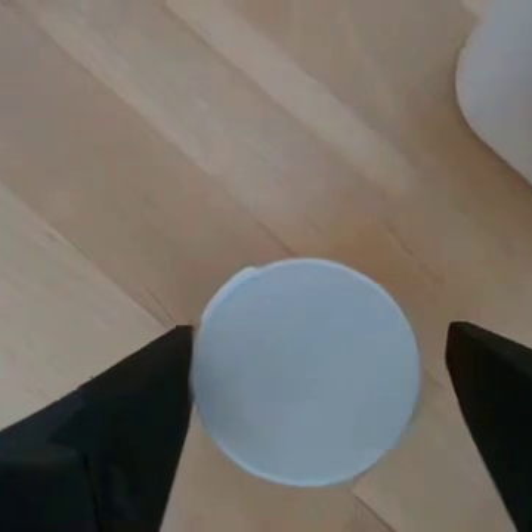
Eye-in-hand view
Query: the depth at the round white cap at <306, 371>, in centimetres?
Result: Estimated at 9.1 centimetres.
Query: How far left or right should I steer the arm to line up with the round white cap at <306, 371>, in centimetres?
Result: 0.5 centimetres left or so.
